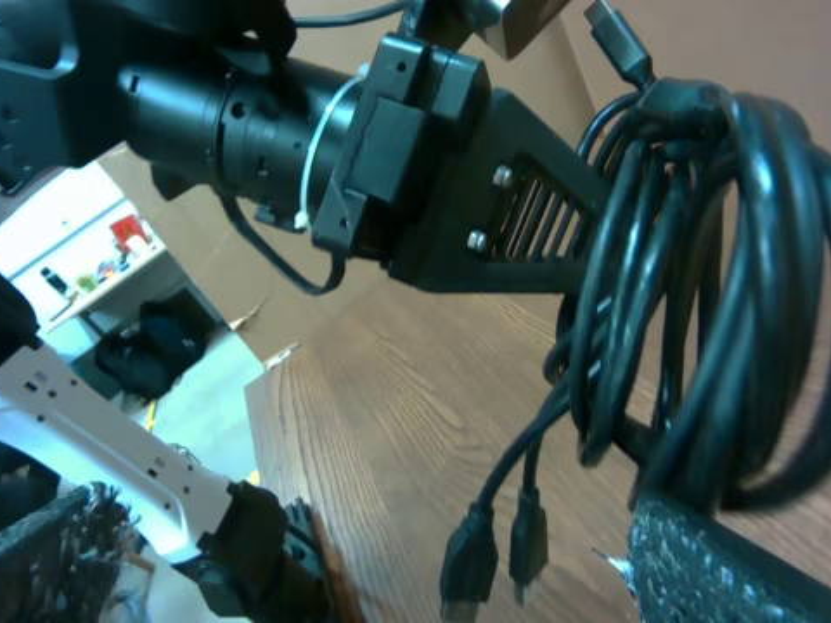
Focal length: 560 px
Prompt: Up or down, and how much, to bring the fingers in line with the dark plug @ (615, 35) in the wrist camera picture?
Response: Just 7.7 cm up.

Prompt: Determine if the end effector, advanced 10 cm along its pointing direction, would still be short of the dark plug @ (615, 35).
Response: yes

Prompt: How far should you strafe to line up with the dark plug @ (615, 35)?
Response: Approximately 7.9 cm right.

